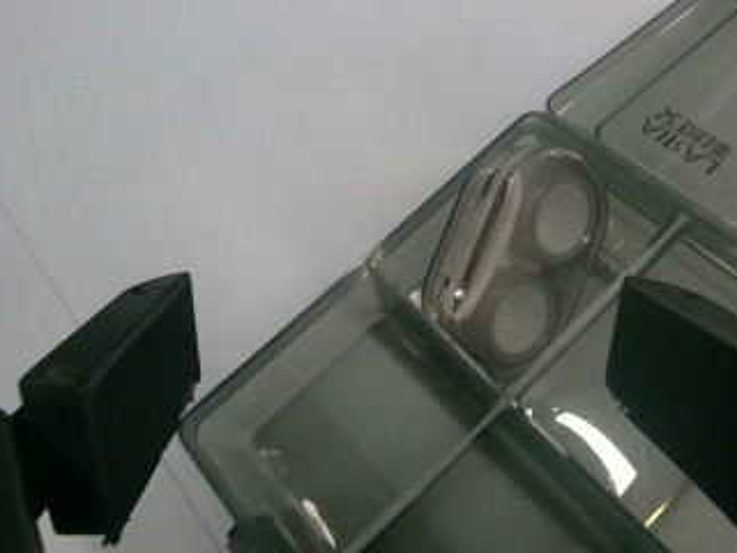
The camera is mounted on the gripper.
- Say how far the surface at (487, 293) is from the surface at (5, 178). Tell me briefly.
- Roughly 8.4in in a straight line.
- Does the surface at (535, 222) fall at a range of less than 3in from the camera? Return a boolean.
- False
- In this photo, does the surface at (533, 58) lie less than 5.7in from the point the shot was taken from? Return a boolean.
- False
